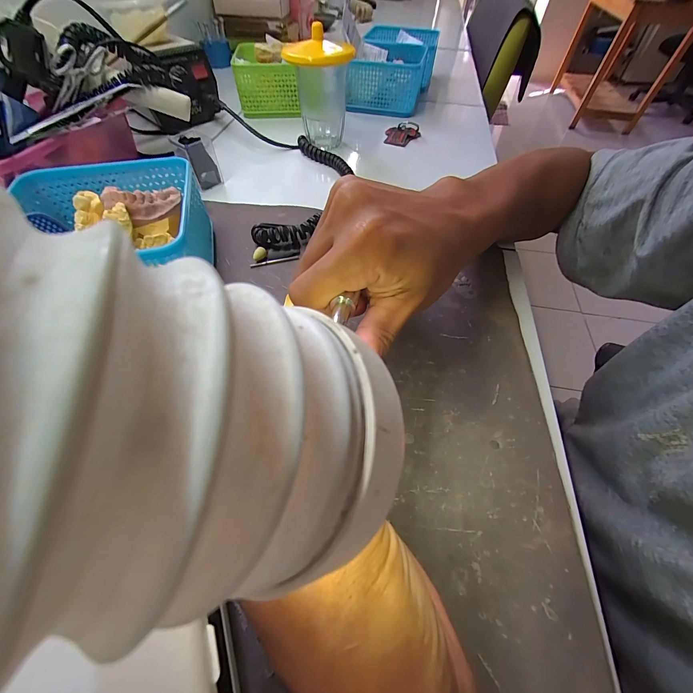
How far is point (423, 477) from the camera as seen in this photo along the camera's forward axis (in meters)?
0.173

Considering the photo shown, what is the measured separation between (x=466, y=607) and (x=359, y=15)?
54.42 inches

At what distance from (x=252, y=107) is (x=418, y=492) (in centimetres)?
57.7

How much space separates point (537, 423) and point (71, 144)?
1.632ft

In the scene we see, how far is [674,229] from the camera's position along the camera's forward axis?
0.709ft

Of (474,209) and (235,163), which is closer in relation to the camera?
(474,209)

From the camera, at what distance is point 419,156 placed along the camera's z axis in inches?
17.24

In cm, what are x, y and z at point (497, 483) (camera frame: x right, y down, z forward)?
(8.6, 7.8, 17.1)

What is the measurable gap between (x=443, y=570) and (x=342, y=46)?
1.663 ft

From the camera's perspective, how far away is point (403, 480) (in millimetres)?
171

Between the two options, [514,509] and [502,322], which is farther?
[502,322]

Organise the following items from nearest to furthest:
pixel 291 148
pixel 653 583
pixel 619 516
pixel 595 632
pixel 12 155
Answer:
pixel 595 632
pixel 653 583
pixel 619 516
pixel 12 155
pixel 291 148

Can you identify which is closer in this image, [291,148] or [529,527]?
[529,527]

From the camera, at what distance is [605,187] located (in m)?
0.262

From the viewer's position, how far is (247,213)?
0.324 m

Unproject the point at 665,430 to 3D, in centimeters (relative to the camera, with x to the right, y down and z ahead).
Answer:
(22.0, 5.8, 20.7)

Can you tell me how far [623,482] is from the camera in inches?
9.37

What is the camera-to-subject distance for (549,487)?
0.170 metres

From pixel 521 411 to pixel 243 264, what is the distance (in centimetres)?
25.4

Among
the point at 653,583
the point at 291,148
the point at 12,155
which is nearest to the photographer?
the point at 653,583

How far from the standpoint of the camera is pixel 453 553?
0.152 m

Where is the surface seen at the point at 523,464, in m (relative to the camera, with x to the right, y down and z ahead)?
(0.105, 0.070, 0.178)

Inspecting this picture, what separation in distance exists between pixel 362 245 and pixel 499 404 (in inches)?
5.64
